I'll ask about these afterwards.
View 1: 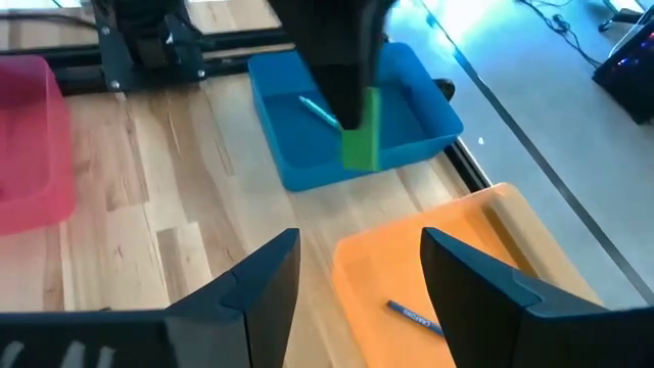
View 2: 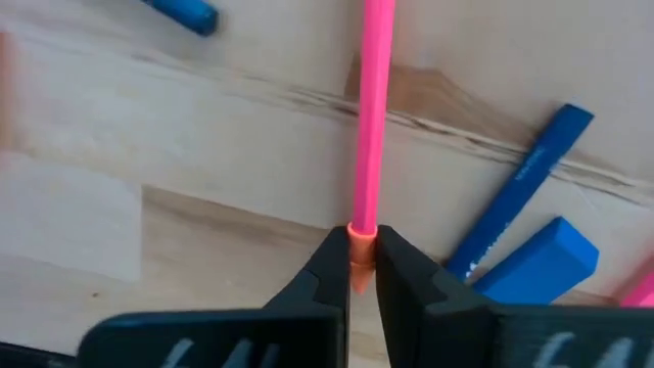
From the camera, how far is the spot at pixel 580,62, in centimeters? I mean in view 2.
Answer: 8.6 centimetres
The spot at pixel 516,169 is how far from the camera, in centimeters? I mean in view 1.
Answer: 177.1 centimetres
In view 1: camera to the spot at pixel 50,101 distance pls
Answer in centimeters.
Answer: 35.0 centimetres
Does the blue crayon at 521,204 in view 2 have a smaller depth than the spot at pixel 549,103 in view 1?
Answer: Yep
